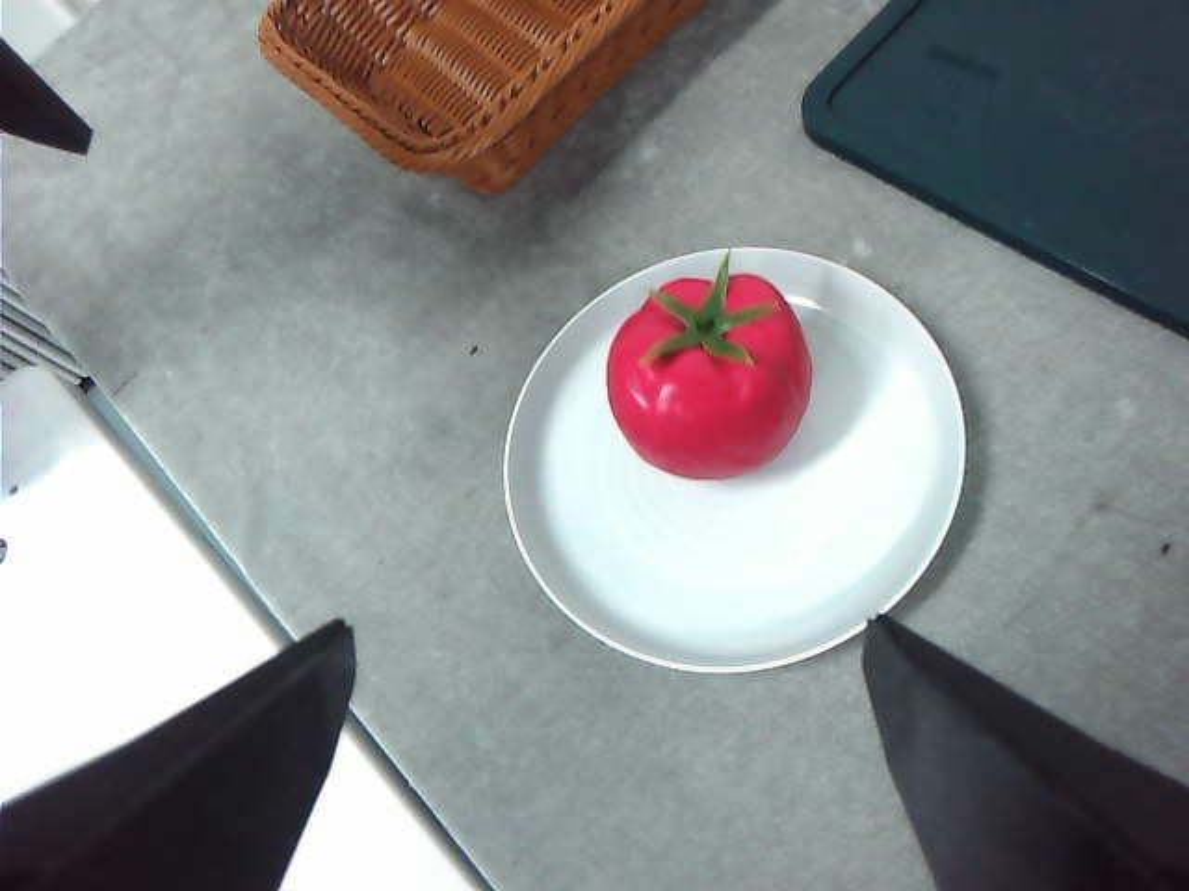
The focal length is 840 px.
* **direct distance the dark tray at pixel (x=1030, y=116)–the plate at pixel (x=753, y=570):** 23.9 centimetres
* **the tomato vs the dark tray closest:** the tomato
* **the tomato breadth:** 7.5 centimetres
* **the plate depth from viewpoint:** 33.1 centimetres
